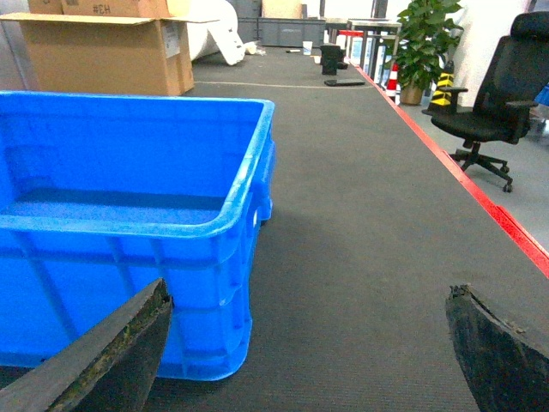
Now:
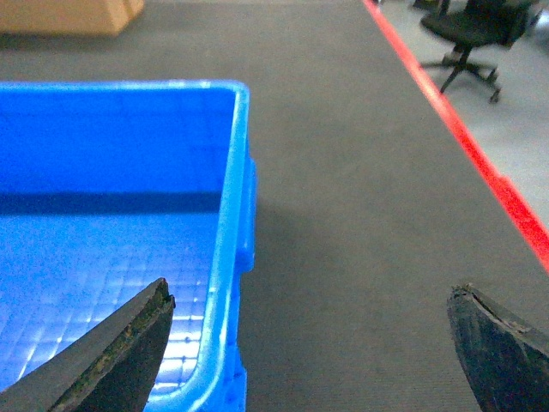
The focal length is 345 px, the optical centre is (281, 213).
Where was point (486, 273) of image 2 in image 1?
[482, 269]
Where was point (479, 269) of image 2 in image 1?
[476, 266]
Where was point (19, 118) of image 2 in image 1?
[94, 119]
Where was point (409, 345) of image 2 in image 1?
[406, 315]
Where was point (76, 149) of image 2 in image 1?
[131, 149]
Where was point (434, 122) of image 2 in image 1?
[436, 167]
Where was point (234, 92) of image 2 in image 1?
[263, 103]
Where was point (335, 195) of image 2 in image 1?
[344, 209]
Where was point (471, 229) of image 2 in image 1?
[468, 239]
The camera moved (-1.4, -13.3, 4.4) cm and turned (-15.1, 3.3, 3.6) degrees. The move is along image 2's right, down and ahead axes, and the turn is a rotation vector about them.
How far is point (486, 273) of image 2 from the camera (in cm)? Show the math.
Same point in image 1: (482, 269)
Lens distortion: small
Without the rotation = (482, 269) rotated by (15.1, -3.3, -3.6) degrees = (456, 165)
Parallax in y = 165 - 273 = -108 px
Pixels from centre = 165 - 213 = -48 px
Depth = (focal length * move down - pixels from centre * move ahead) / parallax = (345 * (-13.3) - (-48) * 4.4) / (-108) = (-4588.5 - (-211.2)) / (-108) = -4377.3 / (-108) = 40.5 cm
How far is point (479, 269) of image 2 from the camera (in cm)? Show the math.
Same point in image 1: (476, 266)
Lens distortion: small
Without the rotation = (476, 266) rotated by (15.1, -3.3, -3.6) degrees = (450, 163)
Parallax in y = 163 - 269 = -106 px
Pixels from centre = 163 - 213 = -50 px
Depth = (focal length * move down - pixels from centre * move ahead) / parallax = (345 * (-13.3) - (-50) * 4.4) / (-106) = (-4588.5 - (-220)) / (-106) = -4368.5 / (-106) = 41.2 cm
